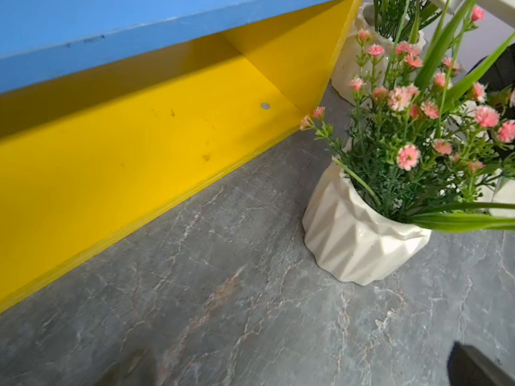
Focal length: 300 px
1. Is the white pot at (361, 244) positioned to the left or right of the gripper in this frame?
right
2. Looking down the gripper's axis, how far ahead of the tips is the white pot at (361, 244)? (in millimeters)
approx. 109 mm
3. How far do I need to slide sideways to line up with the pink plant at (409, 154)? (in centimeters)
right by 5.7 cm
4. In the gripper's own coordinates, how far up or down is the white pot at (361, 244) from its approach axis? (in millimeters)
down by 36 mm
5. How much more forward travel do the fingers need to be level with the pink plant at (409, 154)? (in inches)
approx. 3.3 in
